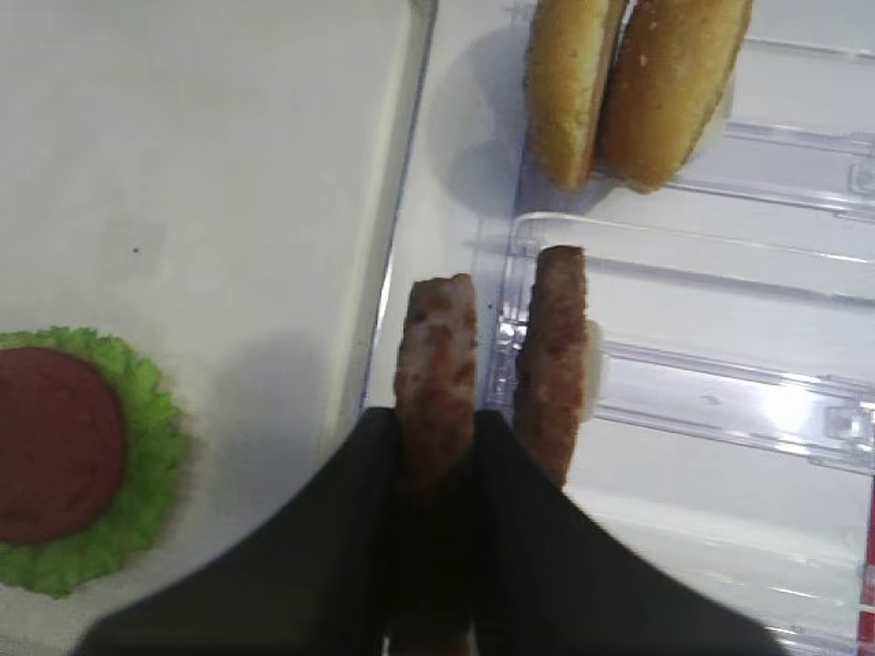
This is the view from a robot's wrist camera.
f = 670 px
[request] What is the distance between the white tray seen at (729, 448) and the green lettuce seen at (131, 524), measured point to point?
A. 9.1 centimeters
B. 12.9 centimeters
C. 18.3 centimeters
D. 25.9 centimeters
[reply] D
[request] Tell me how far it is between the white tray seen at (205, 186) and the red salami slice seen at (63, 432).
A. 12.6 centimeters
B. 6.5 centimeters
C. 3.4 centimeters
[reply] A
